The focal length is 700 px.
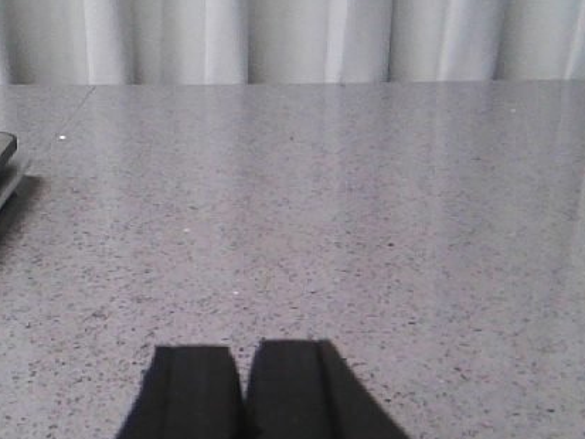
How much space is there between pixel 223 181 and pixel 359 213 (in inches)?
4.07

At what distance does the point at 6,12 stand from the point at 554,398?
2.232ft

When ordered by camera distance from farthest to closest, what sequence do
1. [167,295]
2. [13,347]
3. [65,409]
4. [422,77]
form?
[422,77] > [167,295] > [13,347] > [65,409]

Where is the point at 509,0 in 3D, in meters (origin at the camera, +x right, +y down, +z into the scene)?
(0.239, -0.243, 0.801)

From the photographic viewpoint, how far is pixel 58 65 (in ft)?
2.540

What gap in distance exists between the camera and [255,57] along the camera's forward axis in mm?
793

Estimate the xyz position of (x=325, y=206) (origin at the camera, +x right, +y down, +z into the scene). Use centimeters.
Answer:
(2.1, -0.9, 45.6)

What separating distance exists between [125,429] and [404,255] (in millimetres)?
320

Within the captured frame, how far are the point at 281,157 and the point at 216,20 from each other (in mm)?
284

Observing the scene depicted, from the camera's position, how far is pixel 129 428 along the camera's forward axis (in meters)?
0.087

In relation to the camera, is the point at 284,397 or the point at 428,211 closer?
the point at 284,397

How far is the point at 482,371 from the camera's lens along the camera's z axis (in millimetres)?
299

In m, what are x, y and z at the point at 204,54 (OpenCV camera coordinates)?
(-0.099, -0.186, 0.776)

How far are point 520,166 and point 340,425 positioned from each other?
0.486 metres

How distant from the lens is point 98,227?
1.356 feet

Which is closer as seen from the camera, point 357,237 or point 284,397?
point 284,397

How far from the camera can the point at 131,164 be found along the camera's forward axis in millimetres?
521

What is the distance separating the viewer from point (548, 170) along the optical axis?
0.531m

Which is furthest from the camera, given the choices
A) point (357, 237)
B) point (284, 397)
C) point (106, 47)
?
point (106, 47)

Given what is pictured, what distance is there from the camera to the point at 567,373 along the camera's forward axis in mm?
301

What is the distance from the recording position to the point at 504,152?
57.2 centimetres

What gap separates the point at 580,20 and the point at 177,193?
55.7 cm

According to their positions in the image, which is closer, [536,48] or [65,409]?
[65,409]
